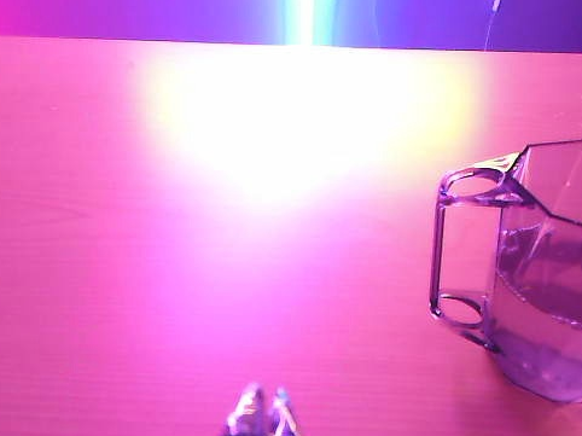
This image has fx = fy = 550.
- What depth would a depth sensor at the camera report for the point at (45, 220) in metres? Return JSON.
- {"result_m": 0.388}
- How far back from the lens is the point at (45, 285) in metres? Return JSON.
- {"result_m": 0.333}
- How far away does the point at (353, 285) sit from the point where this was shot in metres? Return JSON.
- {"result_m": 0.327}
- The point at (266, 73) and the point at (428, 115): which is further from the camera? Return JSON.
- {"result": "point at (266, 73)"}
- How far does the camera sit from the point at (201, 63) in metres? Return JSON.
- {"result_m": 0.648}
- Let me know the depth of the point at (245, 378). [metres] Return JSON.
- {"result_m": 0.274}
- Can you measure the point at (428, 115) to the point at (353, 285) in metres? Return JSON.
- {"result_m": 0.263}
